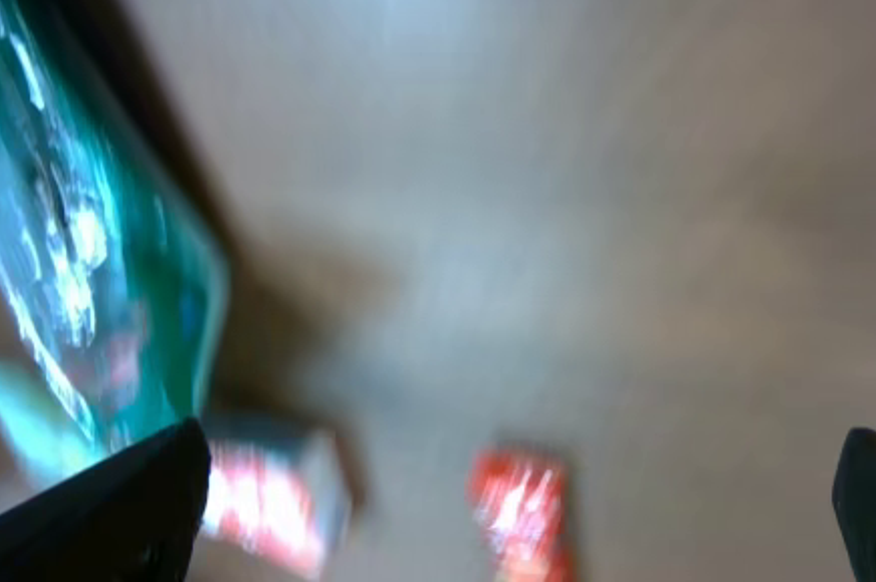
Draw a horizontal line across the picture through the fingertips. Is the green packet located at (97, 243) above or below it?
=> above
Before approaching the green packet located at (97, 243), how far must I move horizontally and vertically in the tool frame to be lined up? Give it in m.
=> left by 0.162 m / down by 0.039 m
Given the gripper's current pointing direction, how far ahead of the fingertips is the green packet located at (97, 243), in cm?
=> 14.5 cm
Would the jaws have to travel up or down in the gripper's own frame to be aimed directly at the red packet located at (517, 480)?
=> down
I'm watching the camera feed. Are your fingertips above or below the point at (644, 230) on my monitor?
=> below
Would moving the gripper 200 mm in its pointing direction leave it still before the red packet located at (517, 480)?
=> no
